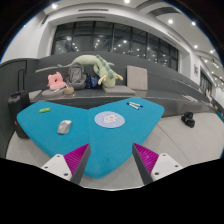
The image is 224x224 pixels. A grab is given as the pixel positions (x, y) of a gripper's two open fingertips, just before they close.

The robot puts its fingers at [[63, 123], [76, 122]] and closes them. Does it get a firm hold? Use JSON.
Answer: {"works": false, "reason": "off_balance"}

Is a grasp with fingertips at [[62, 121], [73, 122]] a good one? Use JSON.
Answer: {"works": false, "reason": "slips"}

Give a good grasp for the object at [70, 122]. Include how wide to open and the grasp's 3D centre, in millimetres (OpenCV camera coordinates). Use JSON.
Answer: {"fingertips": [[56, 130], [70, 129]], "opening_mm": 89, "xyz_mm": [-268, 101, 423]}

